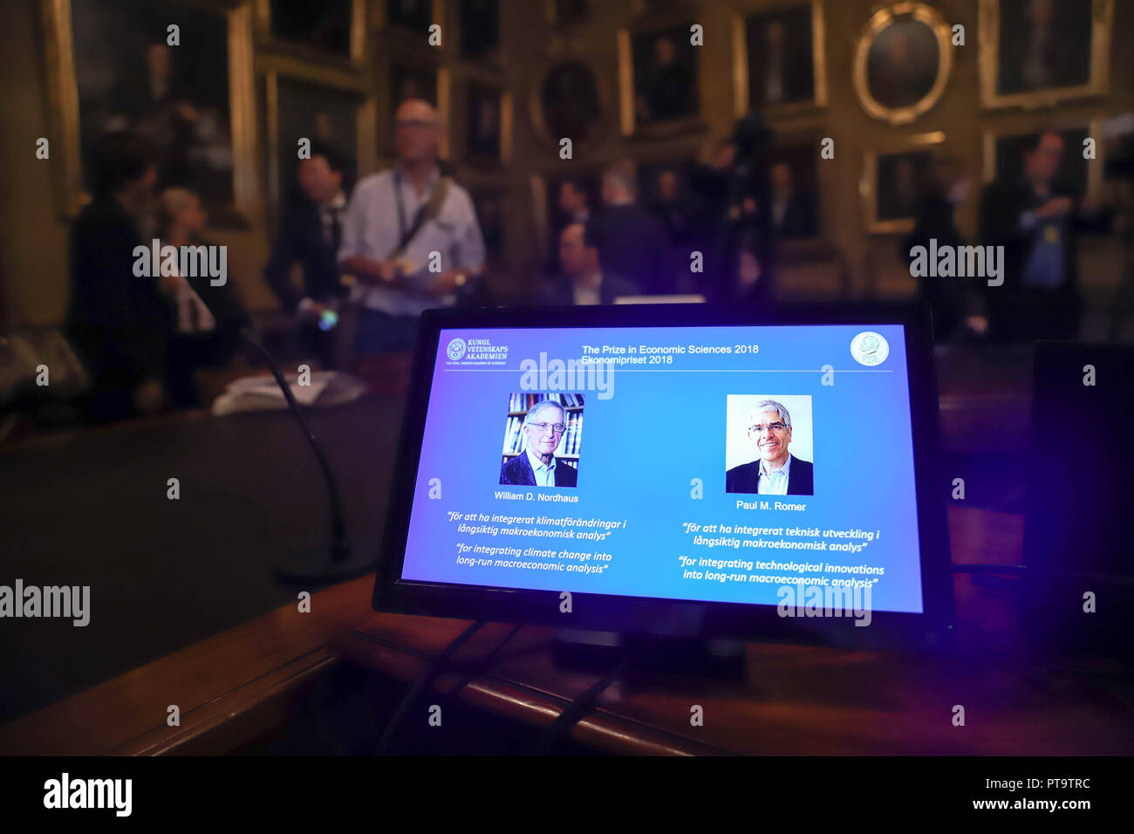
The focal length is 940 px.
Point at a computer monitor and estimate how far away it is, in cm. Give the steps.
Pixel: (673, 474)
Endpoints: (397, 464), (941, 482)
Size in pixels = sqrt((941 - 397)^2 + (482 - 464)^2) = 544 px
Actual size ≈ 46.1 cm
Distance = focal length * actual size / size in pixels = 940 * 46.1 / 544 = 79.7 cm
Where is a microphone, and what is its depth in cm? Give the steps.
Pixel: (338, 543)
Endpoints: (245, 328), (336, 577)
Size in pixels = sqrt((336 - 245)^2 + (577 - 328)^2) = 265 px
Actual size ≈ 29.4 cm
Distance = focal length * actual size / size in pixels = 940 * 29.4 / 265 = 104.3 cm
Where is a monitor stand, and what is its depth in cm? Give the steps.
Pixel: (649, 656)
Endpoints: (551, 649), (747, 663)
Size in pixels = sqrt((747 - 551)^2 + (663 - 649)^2) = 196 px
Actual size ≈ 16.6 cm
Distance = focal length * actual size / size in pixels = 940 * 16.6 / 196 = 79.6 cm
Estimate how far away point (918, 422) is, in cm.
76.4
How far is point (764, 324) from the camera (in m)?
0.811
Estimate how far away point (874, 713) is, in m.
0.734
